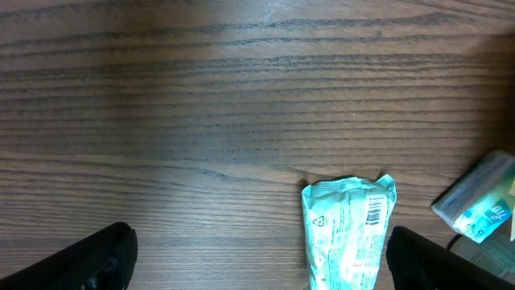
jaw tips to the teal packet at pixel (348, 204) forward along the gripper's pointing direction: 9 centimetres.
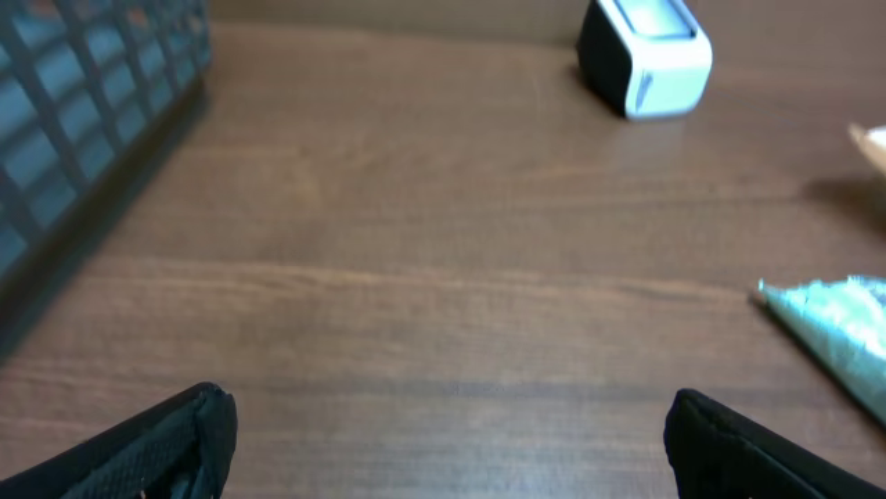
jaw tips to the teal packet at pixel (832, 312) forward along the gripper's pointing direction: 13 centimetres.
